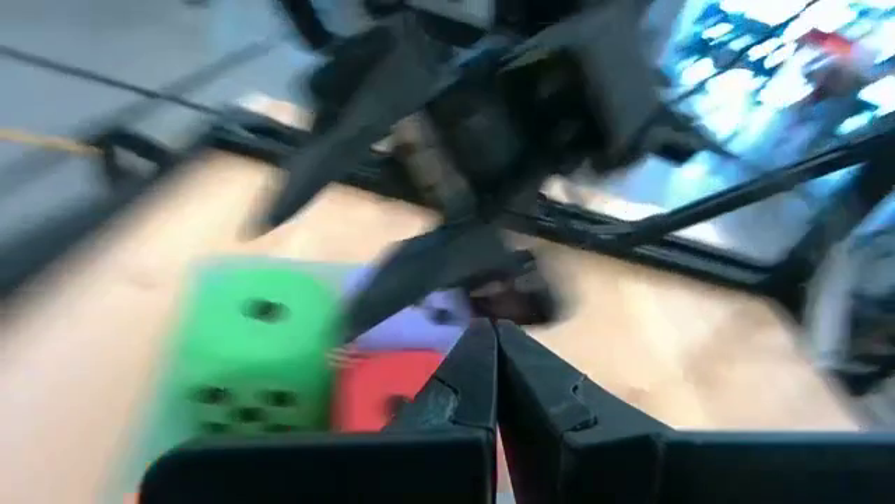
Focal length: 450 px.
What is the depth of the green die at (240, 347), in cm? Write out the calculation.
True size: about 7.4 cm
Endpoints: (177, 343), (328, 353)
Size in the image = sqrt((328 - 177)^2 + (353 - 343)^2) = 151 px
Depth = focal length * true size / size in the image = 450 * 7.4 / 151 = 22.1 cm
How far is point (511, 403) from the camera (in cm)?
8.6
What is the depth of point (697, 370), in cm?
43.9
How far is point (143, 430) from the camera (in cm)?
26.0
